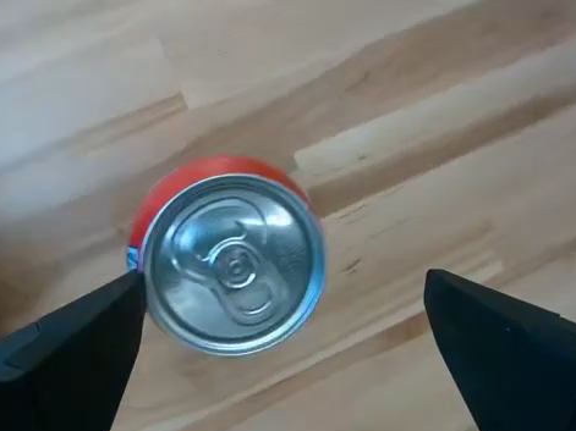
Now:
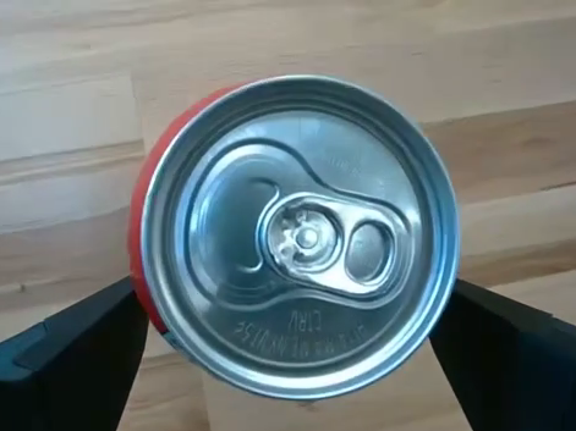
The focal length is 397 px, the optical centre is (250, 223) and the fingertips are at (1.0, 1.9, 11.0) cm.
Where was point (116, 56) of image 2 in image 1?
[143, 25]
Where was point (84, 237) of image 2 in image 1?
[153, 182]
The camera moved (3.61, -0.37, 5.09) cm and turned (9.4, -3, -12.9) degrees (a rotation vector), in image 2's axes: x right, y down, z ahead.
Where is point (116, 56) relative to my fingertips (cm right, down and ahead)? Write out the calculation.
Same point in image 1: (143, 25)
Lens distortion: small
Without the rotation = (143, 25) rotated by (-9.4, 3, 12.9) degrees = (207, 87)
Disparity in x = 207 − 116 = 91 px
Pixels from centre = 207 − 250 = -43 px
Depth = (focal length × move right − pixels from centre × move ahead) / disparity = (397 × 3.61 − (-43) × 5.09) / 91 = (1433.17 − (-218.87)) / 91 = 1652.04 / 91 = 18.2 cm
Right of the camera = (x − centre x) × depth / focal length = (116 − 250) × 18.2 / 397 = -6.1 cm
Down from the camera = (y − centre y) × depth / focal length = (56 − 223) × 18.2 / 397 = -7.7 cm
From the fingertips = (right, down, depth) − fingertips = (-6.1, -7.7, 18.2) − (1.0, 1.9, 11.0) = (-7.1, -9.6, 7.2) cm
Between the fingers? no
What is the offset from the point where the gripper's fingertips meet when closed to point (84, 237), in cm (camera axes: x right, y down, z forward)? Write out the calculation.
Same point in image 1: (153, 182)
Lens distortion: small
Without the rotation = (153, 182) rotated by (-9.4, 3, 12.9) degrees = (179, 229)
Disparity in x = 179 − 84 = 95 px
Pixels from centre = 179 − 250 = -71 px
Depth = (focal length × move right − pixels from centre × move ahead) / disparity = (397 × 3.61 − (-71) × 5.09) / 95 = (1433.17 − (-361.39)) / 95 = 1794.56 / 95 = 18.9 cm
Right of the camera = (x − centre x) × depth / focal length = (84 − 250) × 18.9 / 397 = -7.9 cm
Down from the camera = (y − centre y) × depth / focal length = (237 − 223) × 18.9 / 397 = 0.7 cm
From the fingertips = (right, down, depth) − fingertips = (-7.9, 0.7, 18.9) − (1.0, 1.9, 11.0) = (-8.9, -1.2, 7.9) cm
Between the fingers? no
